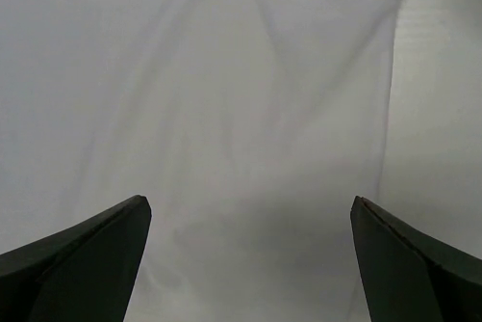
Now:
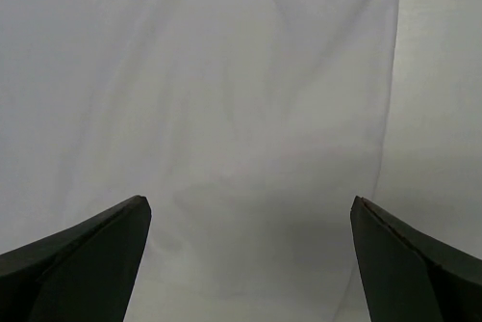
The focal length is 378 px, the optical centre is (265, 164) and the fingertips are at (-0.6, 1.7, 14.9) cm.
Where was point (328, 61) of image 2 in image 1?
[326, 98]
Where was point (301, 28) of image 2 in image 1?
[300, 69]
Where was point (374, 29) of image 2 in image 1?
[371, 70]
